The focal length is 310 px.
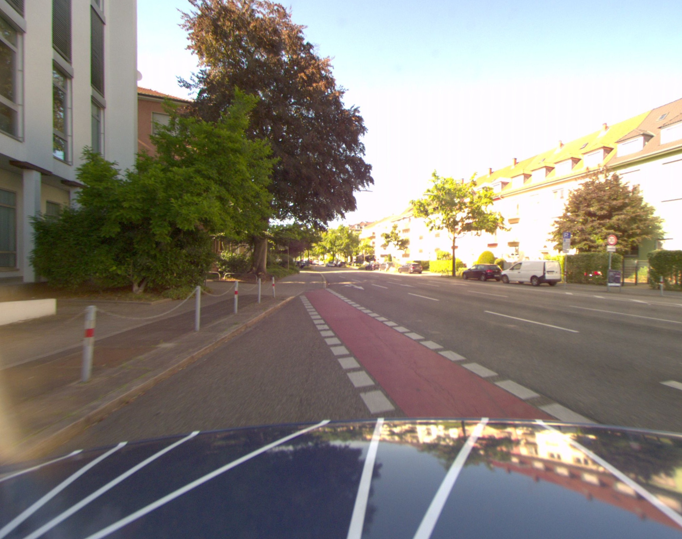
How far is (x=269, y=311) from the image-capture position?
10185 mm

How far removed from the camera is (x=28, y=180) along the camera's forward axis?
10.8 meters

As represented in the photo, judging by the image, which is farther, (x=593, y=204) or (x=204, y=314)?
(x=593, y=204)

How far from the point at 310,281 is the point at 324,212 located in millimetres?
5843

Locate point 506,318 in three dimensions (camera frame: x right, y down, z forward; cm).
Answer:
(473, 140, 821)

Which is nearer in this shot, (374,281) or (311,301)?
(311,301)

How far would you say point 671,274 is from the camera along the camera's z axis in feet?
50.5

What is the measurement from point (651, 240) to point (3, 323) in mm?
35144

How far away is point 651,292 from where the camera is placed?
15345mm

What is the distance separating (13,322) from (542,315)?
499 inches

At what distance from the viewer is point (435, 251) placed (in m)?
56.2

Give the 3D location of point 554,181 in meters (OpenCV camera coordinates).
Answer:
(23.00, -9.44, 30.01)

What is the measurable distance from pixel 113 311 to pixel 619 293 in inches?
893

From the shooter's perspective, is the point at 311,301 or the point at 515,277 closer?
the point at 311,301

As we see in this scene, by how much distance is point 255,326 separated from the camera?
849 centimetres

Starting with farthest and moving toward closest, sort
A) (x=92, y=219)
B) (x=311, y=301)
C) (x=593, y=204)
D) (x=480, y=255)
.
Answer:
1. (x=480, y=255)
2. (x=593, y=204)
3. (x=311, y=301)
4. (x=92, y=219)

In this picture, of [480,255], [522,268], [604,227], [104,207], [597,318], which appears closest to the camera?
[597,318]

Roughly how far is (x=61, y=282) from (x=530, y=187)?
3928cm

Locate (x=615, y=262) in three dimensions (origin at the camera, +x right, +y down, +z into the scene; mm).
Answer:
(18461, -494, 18341)

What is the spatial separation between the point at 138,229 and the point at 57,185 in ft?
15.5

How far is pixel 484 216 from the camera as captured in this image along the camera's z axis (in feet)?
97.3

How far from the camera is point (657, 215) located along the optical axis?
21263mm

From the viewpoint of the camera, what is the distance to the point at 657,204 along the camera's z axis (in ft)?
69.8
